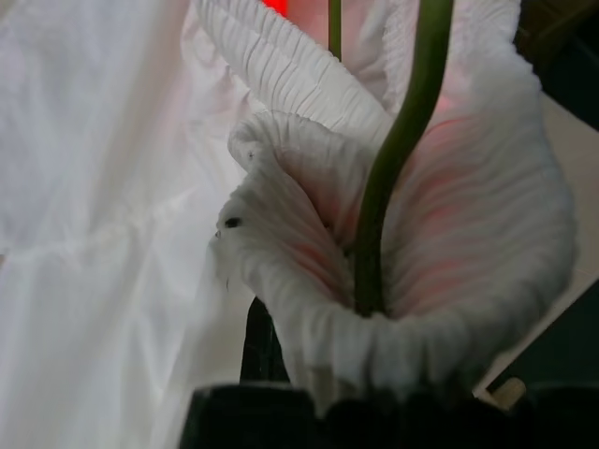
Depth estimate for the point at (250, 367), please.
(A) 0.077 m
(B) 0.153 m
A
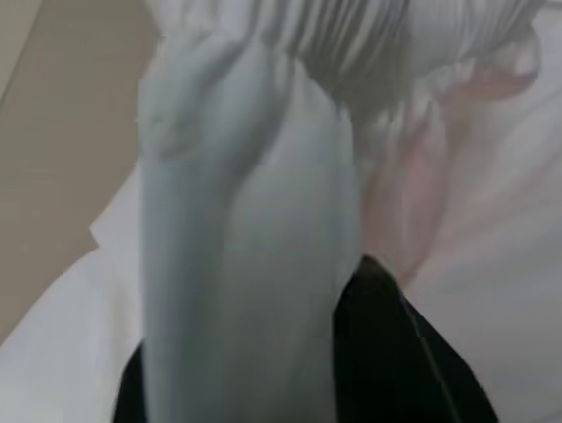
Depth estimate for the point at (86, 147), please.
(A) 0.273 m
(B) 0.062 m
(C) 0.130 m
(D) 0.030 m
A
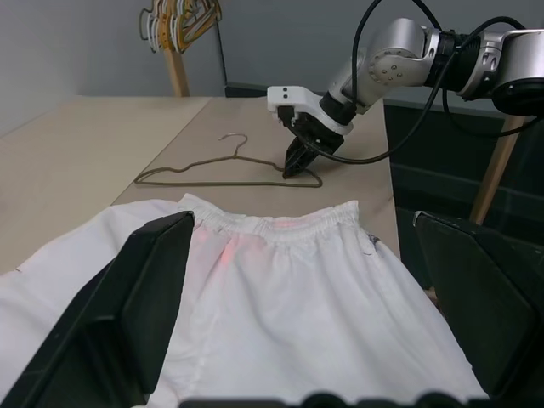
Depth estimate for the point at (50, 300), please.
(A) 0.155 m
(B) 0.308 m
B
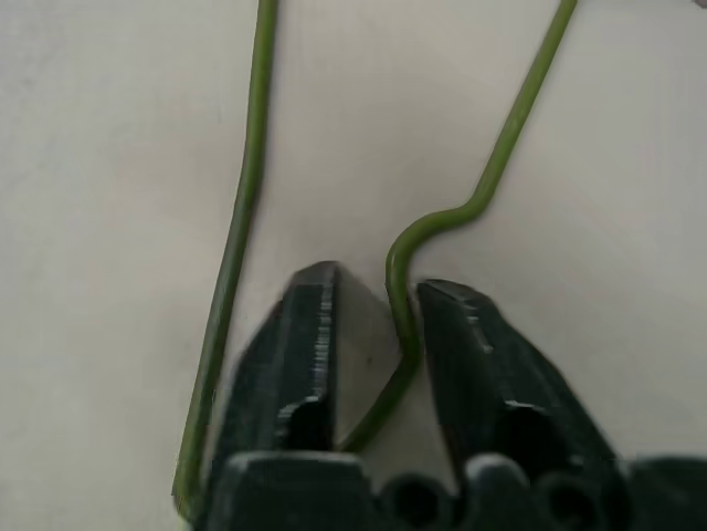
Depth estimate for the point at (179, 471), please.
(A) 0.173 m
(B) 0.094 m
B
